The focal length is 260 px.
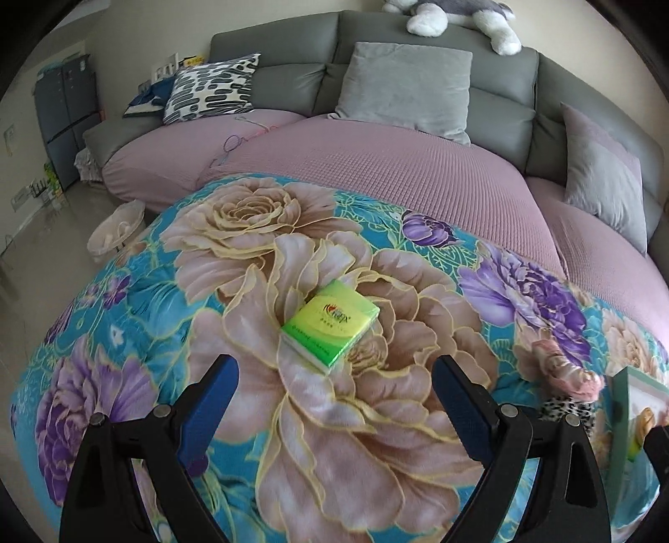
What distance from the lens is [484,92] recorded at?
1.827 ft

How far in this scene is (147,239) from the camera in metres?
0.269

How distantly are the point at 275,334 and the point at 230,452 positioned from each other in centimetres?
10.1

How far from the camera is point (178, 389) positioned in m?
0.166

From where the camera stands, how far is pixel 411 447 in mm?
149

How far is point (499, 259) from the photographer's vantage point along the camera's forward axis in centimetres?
27.5

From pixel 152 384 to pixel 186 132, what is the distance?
84.6 cm

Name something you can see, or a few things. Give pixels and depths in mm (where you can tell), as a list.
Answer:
- small basket (115, 227)
- patterned cushion (211, 90): 693 mm
- green tissue pack (330, 323): 187 mm
- pink cover (376, 167): 414 mm

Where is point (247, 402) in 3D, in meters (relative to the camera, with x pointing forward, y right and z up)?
(0.167, -0.063, -0.084)

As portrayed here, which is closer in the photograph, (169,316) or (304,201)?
(169,316)

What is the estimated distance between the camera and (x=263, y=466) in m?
0.140

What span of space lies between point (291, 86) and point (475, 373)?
108.8 cm

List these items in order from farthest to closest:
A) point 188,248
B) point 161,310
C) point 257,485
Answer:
point 188,248 > point 161,310 > point 257,485

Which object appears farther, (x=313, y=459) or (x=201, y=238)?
(x=201, y=238)

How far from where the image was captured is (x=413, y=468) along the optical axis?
0.139 m

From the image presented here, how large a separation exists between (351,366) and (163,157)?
791 millimetres

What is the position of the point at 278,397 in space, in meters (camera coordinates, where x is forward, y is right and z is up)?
(0.172, -0.040, -0.080)

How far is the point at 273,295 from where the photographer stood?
0.223m
